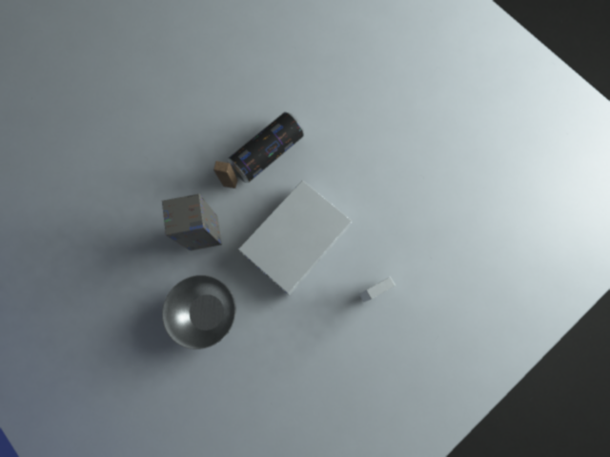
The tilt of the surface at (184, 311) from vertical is 52 degrees.
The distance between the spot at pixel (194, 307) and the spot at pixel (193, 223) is 16 centimetres.
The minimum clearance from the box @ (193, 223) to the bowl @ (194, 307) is 5 centimetres.
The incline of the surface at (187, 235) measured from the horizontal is 89 degrees.
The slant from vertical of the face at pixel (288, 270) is 90 degrees.
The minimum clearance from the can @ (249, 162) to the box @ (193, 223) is 7 centimetres.
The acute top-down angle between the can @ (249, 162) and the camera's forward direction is 48 degrees.
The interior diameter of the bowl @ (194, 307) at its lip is 11 centimetres.
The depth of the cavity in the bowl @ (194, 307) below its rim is 5 centimetres.
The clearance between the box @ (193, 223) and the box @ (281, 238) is 4 centimetres.
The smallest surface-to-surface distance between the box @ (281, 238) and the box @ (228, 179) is 9 centimetres.
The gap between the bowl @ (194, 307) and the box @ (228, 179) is 16 centimetres.
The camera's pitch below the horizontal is 77 degrees.
